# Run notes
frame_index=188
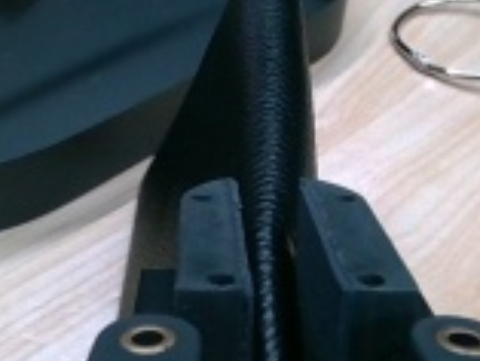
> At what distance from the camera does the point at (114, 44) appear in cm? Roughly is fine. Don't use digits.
Thirty-three centimetres.
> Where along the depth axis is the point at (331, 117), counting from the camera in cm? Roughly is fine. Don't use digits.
Thirty centimetres.
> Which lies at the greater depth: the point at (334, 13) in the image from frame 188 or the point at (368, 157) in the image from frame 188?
The point at (334, 13) in the image from frame 188.
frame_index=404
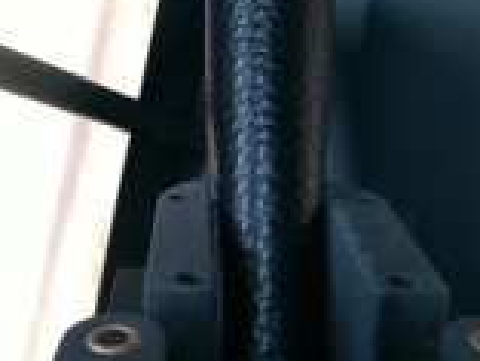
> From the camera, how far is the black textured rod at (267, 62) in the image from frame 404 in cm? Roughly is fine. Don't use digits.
Ten centimetres.
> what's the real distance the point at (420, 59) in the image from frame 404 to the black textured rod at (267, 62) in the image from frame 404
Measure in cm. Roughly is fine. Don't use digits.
Twelve centimetres.
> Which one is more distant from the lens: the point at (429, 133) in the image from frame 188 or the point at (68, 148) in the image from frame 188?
The point at (429, 133) in the image from frame 188.
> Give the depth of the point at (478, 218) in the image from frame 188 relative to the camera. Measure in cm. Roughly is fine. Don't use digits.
Twenty-five centimetres.
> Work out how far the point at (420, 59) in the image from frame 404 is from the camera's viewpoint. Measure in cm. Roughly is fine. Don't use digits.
Twenty-one centimetres.
